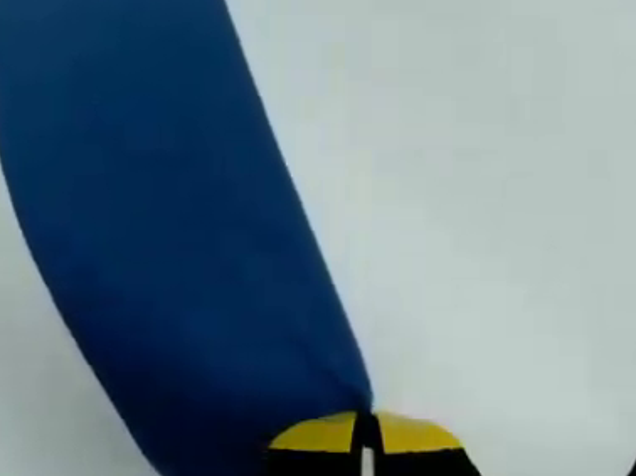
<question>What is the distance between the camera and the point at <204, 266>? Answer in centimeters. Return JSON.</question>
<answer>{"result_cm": 11.8}</answer>
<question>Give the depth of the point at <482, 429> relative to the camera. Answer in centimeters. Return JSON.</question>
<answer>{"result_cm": 12.5}</answer>
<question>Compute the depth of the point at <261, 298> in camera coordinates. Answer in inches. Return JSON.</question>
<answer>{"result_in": 4.7}</answer>
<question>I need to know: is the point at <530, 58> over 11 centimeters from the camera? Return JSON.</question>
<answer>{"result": true}</answer>
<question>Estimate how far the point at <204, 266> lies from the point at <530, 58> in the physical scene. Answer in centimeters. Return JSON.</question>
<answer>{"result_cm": 20.8}</answer>
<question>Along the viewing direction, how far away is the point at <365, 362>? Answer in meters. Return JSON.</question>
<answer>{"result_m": 0.122}</answer>
